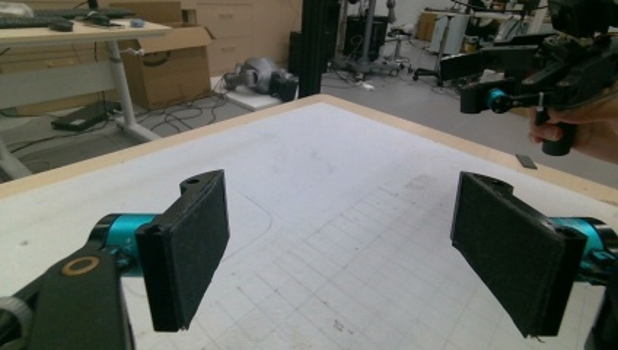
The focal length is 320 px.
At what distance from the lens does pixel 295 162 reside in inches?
17.27

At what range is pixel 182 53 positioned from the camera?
7.454ft

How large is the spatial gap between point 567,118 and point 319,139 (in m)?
0.315

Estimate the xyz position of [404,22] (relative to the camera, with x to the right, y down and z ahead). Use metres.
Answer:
(1.251, -2.008, 4.143)

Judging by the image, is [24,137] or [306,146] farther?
[24,137]

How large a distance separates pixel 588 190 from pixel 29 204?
68.3 cm

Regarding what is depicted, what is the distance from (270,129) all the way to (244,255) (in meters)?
0.286

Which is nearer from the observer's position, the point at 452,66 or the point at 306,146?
the point at 452,66

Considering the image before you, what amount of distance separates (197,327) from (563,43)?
14.41 inches

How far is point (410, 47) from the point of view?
14.528 feet

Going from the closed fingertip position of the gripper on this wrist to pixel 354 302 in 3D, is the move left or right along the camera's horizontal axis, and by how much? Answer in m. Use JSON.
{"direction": "right", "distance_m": 0.027}

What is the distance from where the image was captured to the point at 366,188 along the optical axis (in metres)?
0.393

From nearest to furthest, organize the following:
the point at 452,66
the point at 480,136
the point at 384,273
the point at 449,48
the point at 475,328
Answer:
the point at 475,328
the point at 384,273
the point at 452,66
the point at 480,136
the point at 449,48

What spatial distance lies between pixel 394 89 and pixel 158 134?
2287 millimetres

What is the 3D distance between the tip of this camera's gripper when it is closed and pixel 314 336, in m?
0.155

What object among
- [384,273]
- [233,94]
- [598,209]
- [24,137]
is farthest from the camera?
[233,94]

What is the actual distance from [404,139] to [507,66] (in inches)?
9.57

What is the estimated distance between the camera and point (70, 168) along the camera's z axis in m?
0.415

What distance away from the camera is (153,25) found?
1.456 metres

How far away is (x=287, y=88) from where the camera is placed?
2.488 metres

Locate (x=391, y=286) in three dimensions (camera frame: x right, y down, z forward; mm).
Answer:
(69, 94, 267)

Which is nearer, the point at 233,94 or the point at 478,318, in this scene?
the point at 478,318

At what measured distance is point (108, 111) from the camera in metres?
2.097

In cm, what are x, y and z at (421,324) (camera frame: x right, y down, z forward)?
(8.5, 11.3, 23.8)

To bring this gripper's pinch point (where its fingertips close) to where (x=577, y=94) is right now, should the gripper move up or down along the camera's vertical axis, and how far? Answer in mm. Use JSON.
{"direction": "up", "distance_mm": 67}

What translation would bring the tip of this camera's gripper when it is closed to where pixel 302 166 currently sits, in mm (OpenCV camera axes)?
(-19, -19, 316)

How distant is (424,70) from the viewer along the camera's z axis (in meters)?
3.478
